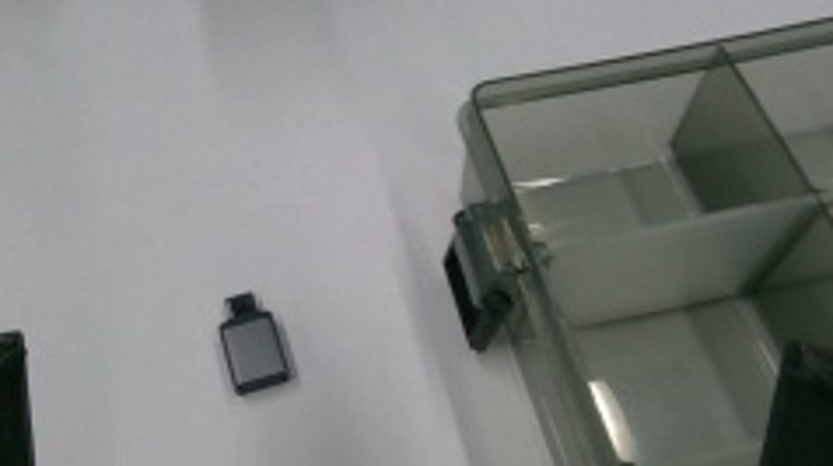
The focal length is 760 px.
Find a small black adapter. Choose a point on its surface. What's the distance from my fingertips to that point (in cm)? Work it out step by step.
Where the fingertips would meet: at (377, 345), depth ≈ 11.2 cm
Small black adapter: at (253, 355), depth ≈ 19.2 cm
Forward = object depth − fingertip depth = 19.2 − 11.2 = 8.0 cm
Right of the fingertips ≈ -2.5 cm
Down from the fingertips ≈ 0.7 cm
Total distance = √(forward² + right² + down²) = √(8.0² + (-2.5)² + 0.7²) = 8.4 cm
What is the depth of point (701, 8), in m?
0.25
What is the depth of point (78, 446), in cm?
19.0
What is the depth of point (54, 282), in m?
0.21
